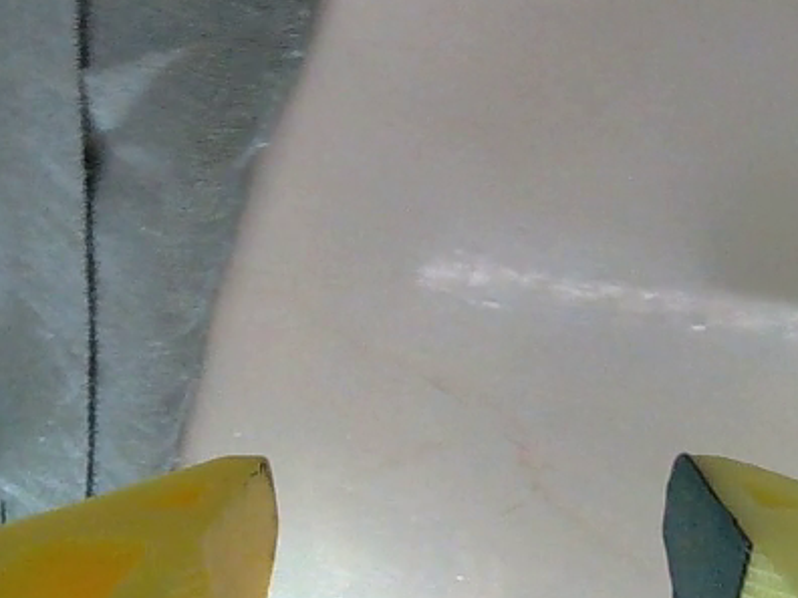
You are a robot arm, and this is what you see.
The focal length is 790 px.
the grey cloth at (67, 33) vert. offset from the gripper axis, wrist cam	0.043 meters up
lateral gap from the fingertips to the grey cloth at (67, 33)	0.062 meters to the left
fingertip plane to the grey cloth at (67, 33)	0.050 meters
